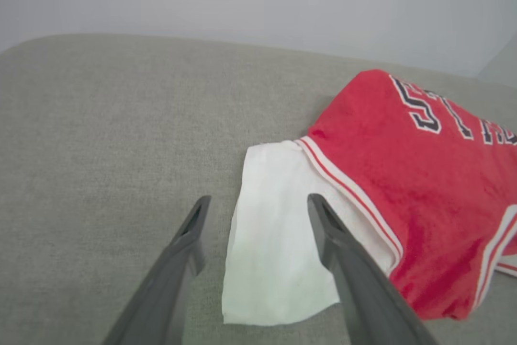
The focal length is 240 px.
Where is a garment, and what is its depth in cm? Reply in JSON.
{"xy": [456, 186], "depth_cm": 17.8}
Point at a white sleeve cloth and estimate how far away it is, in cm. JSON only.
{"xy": [279, 288], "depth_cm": 15.7}
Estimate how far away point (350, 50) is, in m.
0.530
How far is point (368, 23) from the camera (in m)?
0.487
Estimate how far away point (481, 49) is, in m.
0.572
